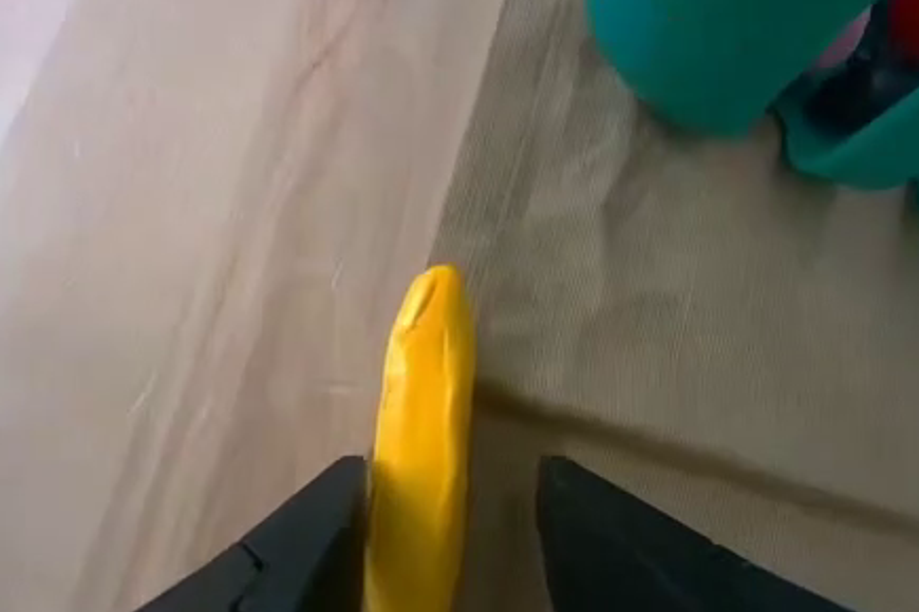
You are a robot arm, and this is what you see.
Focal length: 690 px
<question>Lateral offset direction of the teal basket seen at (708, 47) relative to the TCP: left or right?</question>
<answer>Right</answer>
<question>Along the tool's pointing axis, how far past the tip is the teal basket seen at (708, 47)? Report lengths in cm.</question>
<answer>About 2.2 cm</answer>
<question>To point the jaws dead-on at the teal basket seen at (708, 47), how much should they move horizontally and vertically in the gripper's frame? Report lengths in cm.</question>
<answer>Right by 3.8 cm; up by 6.7 cm</answer>
